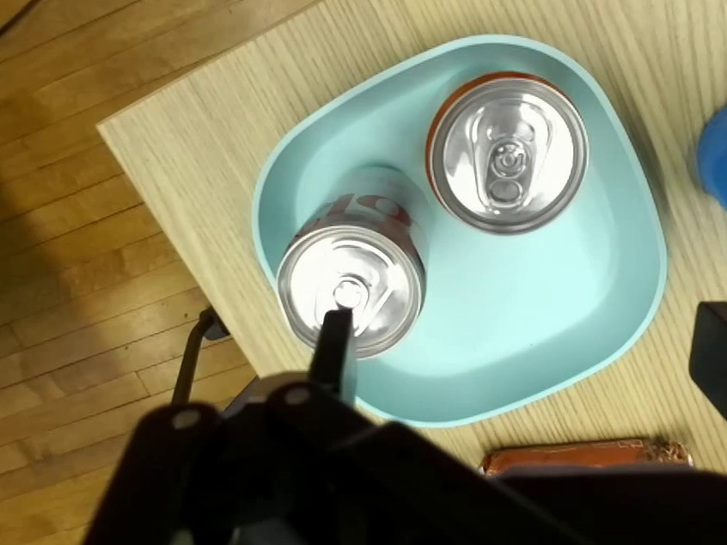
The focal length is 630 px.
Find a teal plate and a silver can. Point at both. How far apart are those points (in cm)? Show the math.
Teal plate: pixel (543, 295), depth ≈ 34.8 cm
Silver can: pixel (509, 136), depth ≈ 21.1 cm
Gap across the image ≈ 7.3 cm
Depth gap = 34.8 - 21.1 = 13.7 cm
Straight-line distance = sqrt(gap across the image^2 + depth gap^2) = sqrt(7.3^2 + 13.7^2) = 15.5 cm
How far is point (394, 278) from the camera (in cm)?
23.1
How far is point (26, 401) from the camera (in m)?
1.27
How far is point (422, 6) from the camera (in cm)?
30.0
